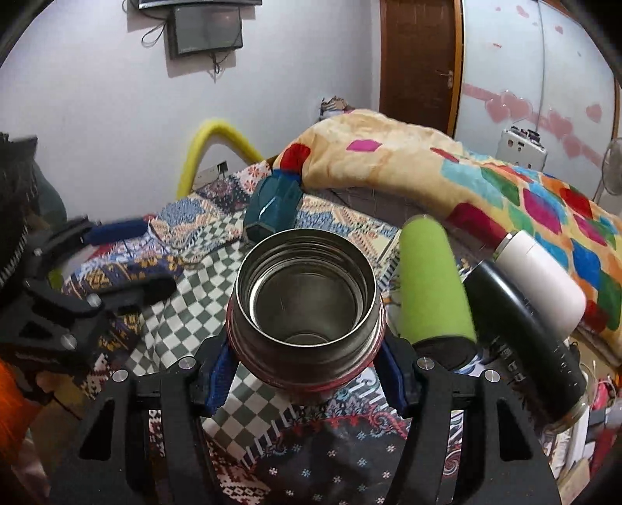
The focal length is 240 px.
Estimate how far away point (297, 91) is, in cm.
143.5
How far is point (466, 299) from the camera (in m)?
0.17
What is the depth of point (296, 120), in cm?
156.2
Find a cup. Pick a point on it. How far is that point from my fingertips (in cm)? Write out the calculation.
Where the fingertips would meet: pixel (306, 323), depth ≈ 12.9 cm
Cup: pixel (305, 311), depth ≈ 12.8 cm
Ahead = object depth − fingertip depth = 12.8 − 12.9 = -0.1 cm
Right of the fingertips ≈ -0.1 cm
Down from the fingertips ≈ -0.8 cm
Total distance = √(ahead² + right² + down²) = √((-0.1)² + (-0.1)² + (-0.8)²) = 0.8 cm
